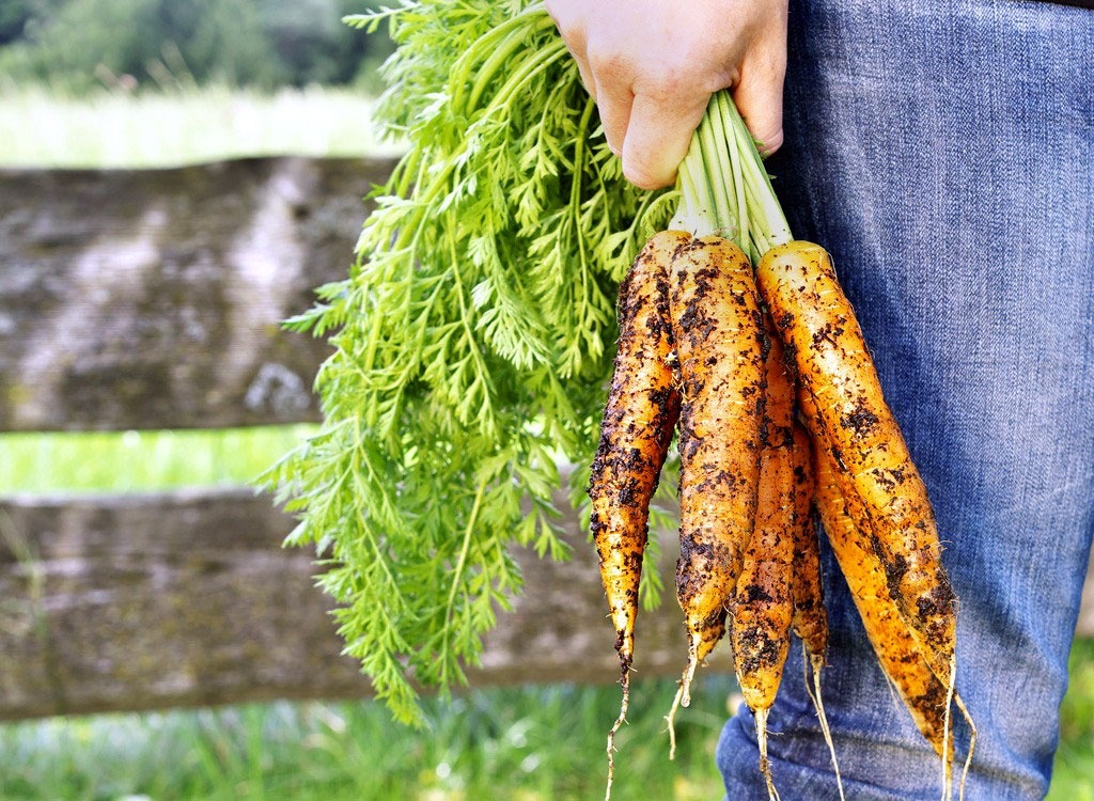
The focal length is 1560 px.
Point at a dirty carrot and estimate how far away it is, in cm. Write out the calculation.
Pixel: (715, 429)
Opposite edges: (685, 705), (721, 238)
Span in the image = √((721 − 685)² + (705 − 238)²) = 468 px
Real span ≈ 18.5 cm
Depth = focal length × real span ÷ span in the image = 1560 × 18.5 ÷ 468 = 61.7 cm
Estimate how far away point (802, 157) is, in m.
0.666
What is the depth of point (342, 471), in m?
0.751
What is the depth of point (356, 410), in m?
0.742
